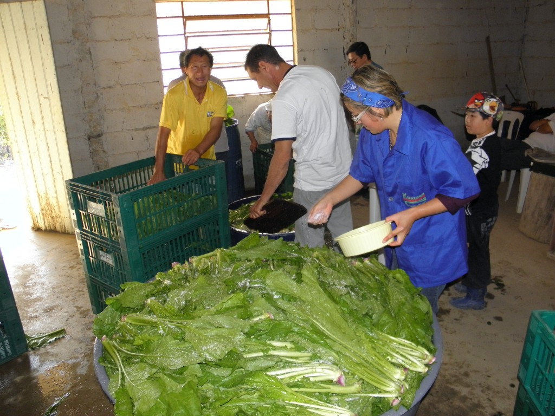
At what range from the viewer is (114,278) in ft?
10.3

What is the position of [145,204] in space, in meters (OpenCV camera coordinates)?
(-0.87, -0.02, 2.92)

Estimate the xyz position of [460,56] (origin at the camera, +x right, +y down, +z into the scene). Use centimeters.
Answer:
(334, -277, 808)

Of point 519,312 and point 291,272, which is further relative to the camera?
point 519,312

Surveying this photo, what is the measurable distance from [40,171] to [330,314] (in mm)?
5017

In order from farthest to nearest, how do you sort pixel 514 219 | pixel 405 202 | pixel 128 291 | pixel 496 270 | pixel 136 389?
1. pixel 514 219
2. pixel 496 270
3. pixel 405 202
4. pixel 128 291
5. pixel 136 389

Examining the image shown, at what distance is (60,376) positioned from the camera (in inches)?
128

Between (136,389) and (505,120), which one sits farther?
(505,120)

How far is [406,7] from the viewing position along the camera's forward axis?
7211 millimetres

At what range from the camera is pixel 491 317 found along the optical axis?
12.3ft

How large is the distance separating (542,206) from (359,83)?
390 cm

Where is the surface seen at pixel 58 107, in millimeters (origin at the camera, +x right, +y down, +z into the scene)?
(-2466, -1134, 5004)

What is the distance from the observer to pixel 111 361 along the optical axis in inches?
70.2

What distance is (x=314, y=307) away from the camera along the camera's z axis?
5.50 feet

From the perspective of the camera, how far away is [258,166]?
5090 mm

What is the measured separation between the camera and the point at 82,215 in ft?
10.3

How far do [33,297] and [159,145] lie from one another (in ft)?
6.54

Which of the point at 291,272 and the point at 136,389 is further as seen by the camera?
the point at 291,272

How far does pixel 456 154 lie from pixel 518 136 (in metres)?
5.85

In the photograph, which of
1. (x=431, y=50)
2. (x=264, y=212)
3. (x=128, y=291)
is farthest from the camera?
(x=431, y=50)

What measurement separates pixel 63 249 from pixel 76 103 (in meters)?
1.74

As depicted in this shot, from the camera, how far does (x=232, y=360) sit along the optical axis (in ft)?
5.07

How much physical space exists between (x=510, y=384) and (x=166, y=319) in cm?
251
